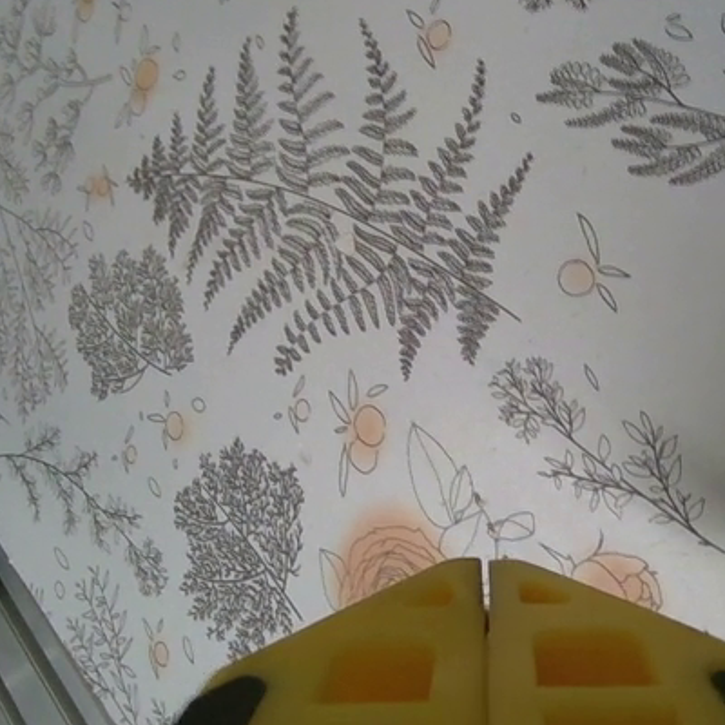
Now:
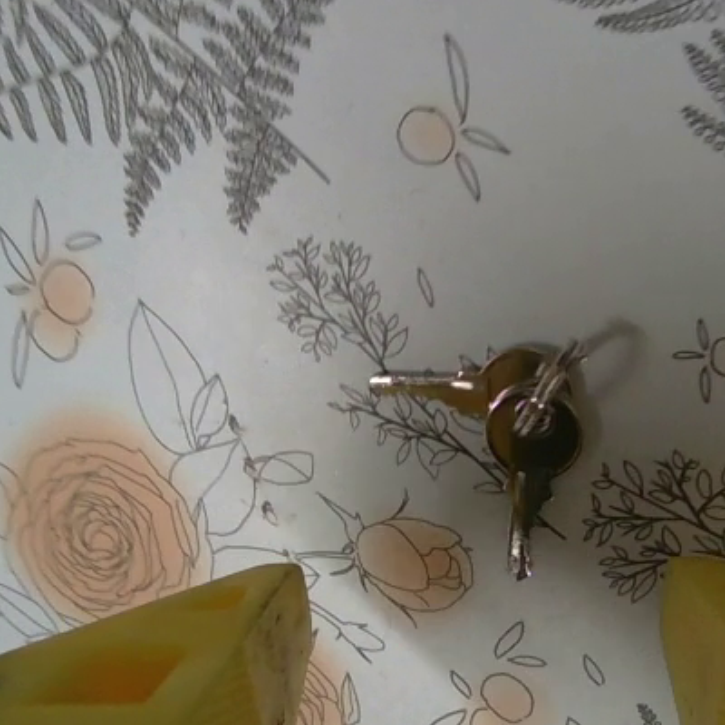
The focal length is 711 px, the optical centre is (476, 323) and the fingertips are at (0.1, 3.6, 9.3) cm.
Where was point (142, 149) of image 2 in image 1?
[408, 325]
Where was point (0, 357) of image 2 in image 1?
[332, 477]
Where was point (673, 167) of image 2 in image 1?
out of view
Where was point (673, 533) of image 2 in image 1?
out of view
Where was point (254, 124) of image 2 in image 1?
[471, 294]
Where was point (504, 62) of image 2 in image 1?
[617, 221]
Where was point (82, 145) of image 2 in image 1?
[374, 330]
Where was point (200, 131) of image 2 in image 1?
[440, 306]
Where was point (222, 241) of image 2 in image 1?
[459, 373]
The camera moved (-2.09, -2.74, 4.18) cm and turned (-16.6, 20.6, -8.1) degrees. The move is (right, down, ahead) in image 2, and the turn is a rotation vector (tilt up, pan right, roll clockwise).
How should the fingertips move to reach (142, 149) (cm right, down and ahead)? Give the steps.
Match in image 1: (408, 325)
Lens distortion: small
Corrected for the turn = (408, 325) rotated by (16.6, -20.6, 8.1) degrees = (134, 68)
Shift in y = 68 − 149 = -81 px
Pixels from centre = 68 − 323 = -255 px
Depth = (focal length × move down − pixels from centre × move ahead) / shift = (711 × (-2.74) − (-255) × 4.18) / (-81) = (-1948.14 − (-1065.9)) / (-81) = -882.24 / (-81) = 10.9 cm
Right of the camera = (x − centre x) × depth / focal length = (142 − 476) × 10.9 / 711 = -5.1 cm
Down from the camera = (y − centre y) × depth / focal length = (149 − 323) × 10.9 / 711 = -2.7 cm
From the fingertips = (right, down, depth) − fingertips = (-5.1, -2.7, 10.9) − (0.1, 3.6, 9.3) = (-5.2, -6.3, 1.6) cm
Would the fingertips close on that exact spot? no
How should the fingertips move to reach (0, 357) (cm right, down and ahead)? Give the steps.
Match in image 1: (332, 477)
Lens distortion: small
Corrected for the turn = (332, 477) rotated by (16.6, -20.6, 8.1) degrees = (27, 230)
Shift in y = 230 − 357 = -127 px
Pixels from centre = 230 − 323 = -93 px
Depth = (focal length × move down − pixels from centre × move ahead) / shift = (711 × (-2.74) − (-93) × 4.18) / (-127) = (-1948.14 − (-388.74)) / (-127) = -1559.4 / (-127) = 12.3 cm
Right of the camera ≈ -8.4 cm
Down from the camera ≈ 0.6 cm
From the fingertips = (right, down, depth) − fingertips = (-8.4, 0.6, 12.3) − (0.1, 3.6, 9.3) = (-8.5, -3.0, 3.0) cm
Would the fingertips close on that exact spot? no
